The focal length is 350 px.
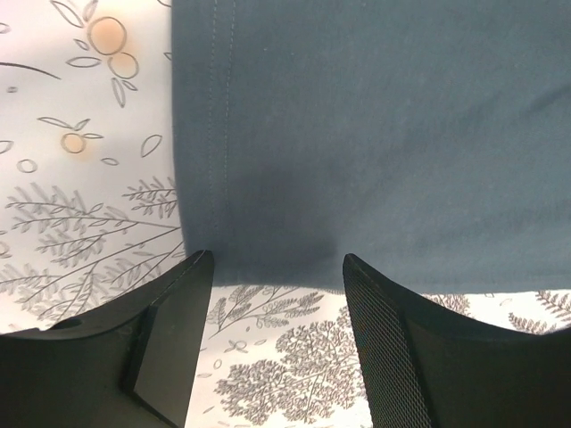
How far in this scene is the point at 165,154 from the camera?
0.450 feet

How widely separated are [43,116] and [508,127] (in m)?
0.179

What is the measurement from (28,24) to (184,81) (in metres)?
0.052

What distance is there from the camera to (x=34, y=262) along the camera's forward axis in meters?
0.158

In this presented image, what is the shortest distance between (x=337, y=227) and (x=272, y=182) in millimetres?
36

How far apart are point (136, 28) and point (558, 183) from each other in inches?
7.07

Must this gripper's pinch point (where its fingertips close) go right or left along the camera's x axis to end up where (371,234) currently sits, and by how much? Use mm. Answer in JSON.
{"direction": "right", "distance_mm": 44}

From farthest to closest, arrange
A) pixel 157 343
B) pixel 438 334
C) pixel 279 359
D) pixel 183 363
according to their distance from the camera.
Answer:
1. pixel 279 359
2. pixel 183 363
3. pixel 157 343
4. pixel 438 334

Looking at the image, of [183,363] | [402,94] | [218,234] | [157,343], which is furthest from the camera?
[218,234]

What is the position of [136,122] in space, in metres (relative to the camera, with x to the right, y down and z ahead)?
(-0.053, -0.036, 0.131)

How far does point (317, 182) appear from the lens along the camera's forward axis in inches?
5.74

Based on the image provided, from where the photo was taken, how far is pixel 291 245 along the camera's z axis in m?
0.160

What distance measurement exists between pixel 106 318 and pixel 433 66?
0.132m

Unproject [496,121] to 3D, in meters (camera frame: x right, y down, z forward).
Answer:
(0.086, -0.038, 0.137)

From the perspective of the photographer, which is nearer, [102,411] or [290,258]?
[102,411]

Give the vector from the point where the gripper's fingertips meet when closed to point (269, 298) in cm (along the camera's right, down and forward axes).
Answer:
(-0.3, 2.2, 2.4)

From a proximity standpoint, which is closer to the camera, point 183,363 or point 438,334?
point 438,334

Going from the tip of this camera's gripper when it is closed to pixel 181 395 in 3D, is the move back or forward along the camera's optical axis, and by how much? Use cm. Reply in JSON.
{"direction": "back", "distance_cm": 4.4}

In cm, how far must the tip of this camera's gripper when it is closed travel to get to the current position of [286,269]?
1.9

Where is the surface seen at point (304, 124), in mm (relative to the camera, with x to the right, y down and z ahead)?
(10, -36, 134)

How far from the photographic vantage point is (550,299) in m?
0.183

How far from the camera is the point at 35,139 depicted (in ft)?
0.433

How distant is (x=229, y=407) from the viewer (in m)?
0.213

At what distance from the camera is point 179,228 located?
15.3cm

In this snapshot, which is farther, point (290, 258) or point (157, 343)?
point (290, 258)

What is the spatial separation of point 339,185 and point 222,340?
10.4cm

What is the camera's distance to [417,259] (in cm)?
16.6
